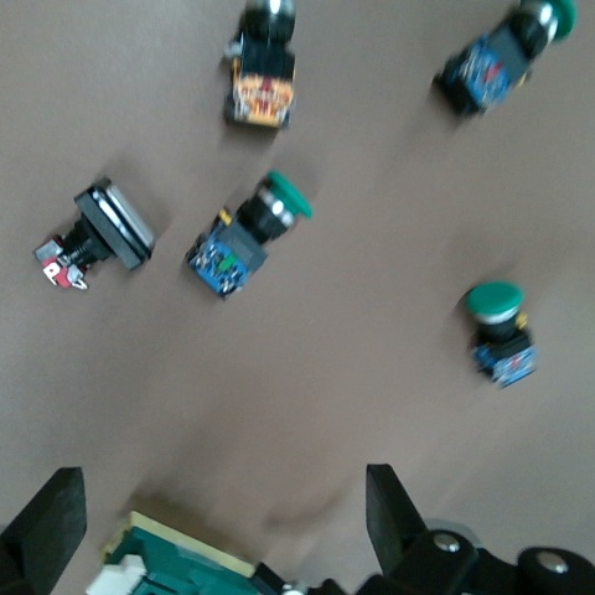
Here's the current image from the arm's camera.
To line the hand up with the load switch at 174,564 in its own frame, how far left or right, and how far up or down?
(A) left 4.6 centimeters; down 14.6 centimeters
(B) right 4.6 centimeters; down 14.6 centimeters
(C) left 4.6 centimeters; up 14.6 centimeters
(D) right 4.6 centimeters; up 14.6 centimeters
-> (A)
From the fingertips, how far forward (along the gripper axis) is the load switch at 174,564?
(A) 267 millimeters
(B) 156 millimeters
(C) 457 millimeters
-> (B)
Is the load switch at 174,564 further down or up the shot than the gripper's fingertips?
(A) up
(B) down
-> (B)
